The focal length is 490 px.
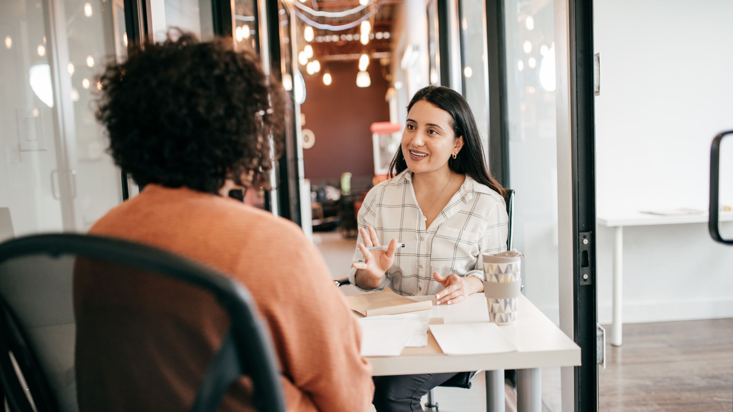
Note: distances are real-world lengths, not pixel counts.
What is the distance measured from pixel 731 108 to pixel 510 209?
772 mm

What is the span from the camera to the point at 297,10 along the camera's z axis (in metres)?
7.75

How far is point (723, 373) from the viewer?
7.41ft

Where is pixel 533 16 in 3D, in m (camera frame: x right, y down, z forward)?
(0.77, -0.88, 2.25)

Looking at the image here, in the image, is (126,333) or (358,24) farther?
(358,24)

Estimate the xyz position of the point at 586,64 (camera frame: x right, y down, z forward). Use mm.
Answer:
(730, -468, 1614)

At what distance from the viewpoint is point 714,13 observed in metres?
1.64

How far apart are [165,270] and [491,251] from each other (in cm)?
151

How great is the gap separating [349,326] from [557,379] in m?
1.54

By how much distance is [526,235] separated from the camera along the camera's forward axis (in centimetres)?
255

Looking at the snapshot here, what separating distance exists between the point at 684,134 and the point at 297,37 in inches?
375

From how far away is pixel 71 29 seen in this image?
167 centimetres

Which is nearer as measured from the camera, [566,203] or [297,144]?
[566,203]

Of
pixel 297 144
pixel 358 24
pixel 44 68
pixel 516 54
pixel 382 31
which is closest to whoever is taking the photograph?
pixel 44 68

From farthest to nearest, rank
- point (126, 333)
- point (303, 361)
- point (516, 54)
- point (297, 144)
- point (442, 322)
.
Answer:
point (297, 144), point (516, 54), point (442, 322), point (303, 361), point (126, 333)

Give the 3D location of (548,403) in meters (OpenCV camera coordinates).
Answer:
(0.81, 0.88, 2.17)

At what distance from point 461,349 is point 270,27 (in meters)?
4.42

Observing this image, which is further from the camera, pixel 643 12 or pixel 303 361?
pixel 643 12

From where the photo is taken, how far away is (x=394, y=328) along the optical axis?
4.05ft

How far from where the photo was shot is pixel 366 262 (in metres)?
1.63

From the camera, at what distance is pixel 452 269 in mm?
1818

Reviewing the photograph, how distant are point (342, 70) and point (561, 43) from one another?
12241mm

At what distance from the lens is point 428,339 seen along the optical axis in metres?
1.17
